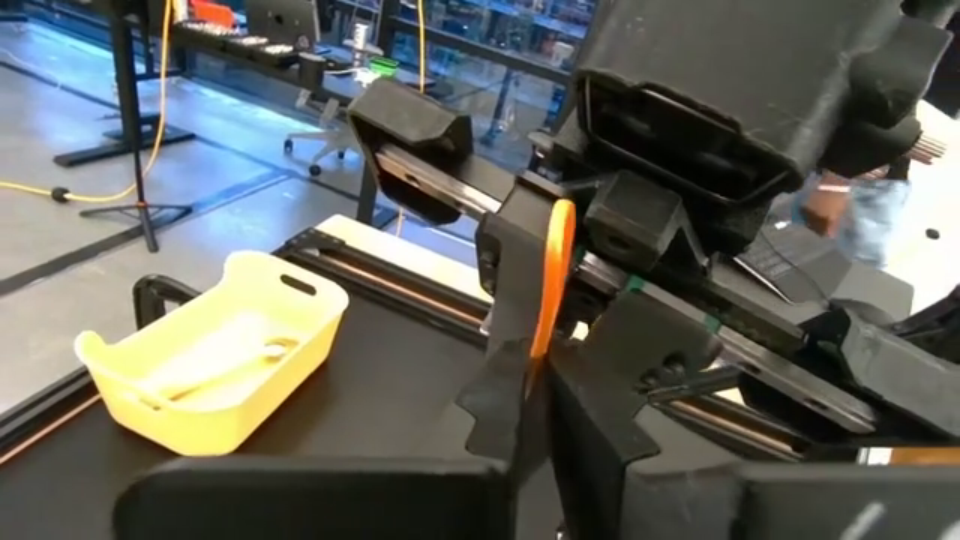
Input: Should the end effector go left or right so it's aligned with the yellow bin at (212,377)? Reply in plain English.
Output: Going by the photo, left.
Input: From where the fingers are now, what move reaches the orange-copper spoon? Give all three directions. A rough figure will do. Reply in plain English.
Output: 0 centimeters to the right, 2 centimeters up and 0 centimeters back to get there.
Input: Need the vertical delta between the gripper's pointing axis and the yellow bin in gripper coordinates. A rough figure will do. Reply in plain English.
Output: Should be 19 centimeters down.
Input: What's the remaining forward stroke to the yellow bin? A rough figure will do. Reply in plain English.
Output: Looks like 30 centimeters.
